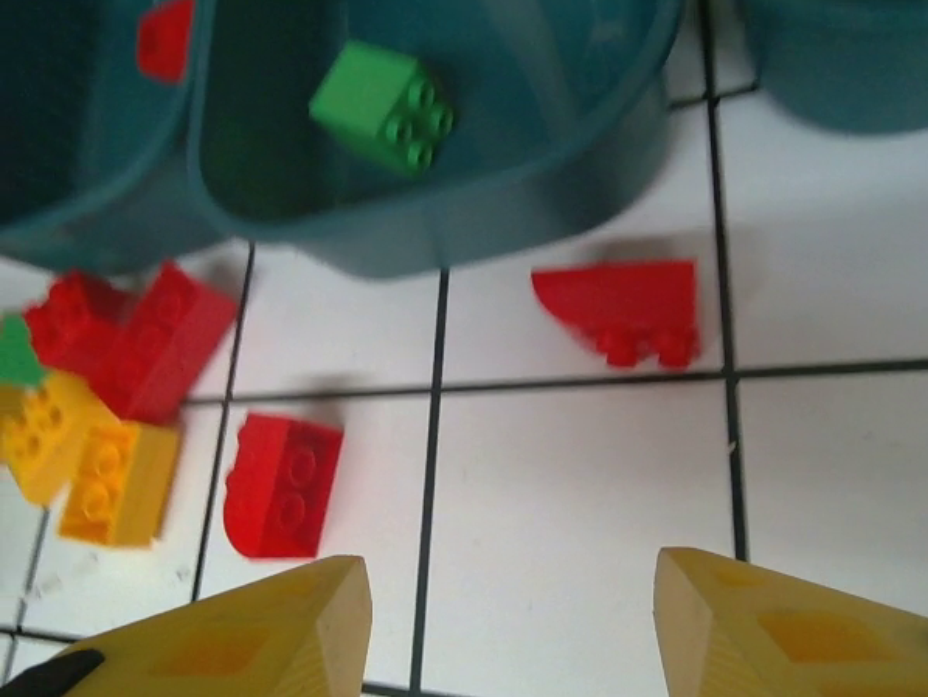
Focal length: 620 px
Question: Suppose the red lego at (281, 477) got nudged directly away from the yellow brick at (121, 483). Would it move to the right or left in the image?
Answer: right

Question: If the gripper's lateral error is its position minus the yellow brick at (121, 483)'s, with rightward positive in the camera view, is that error positive or negative?
Answer: positive

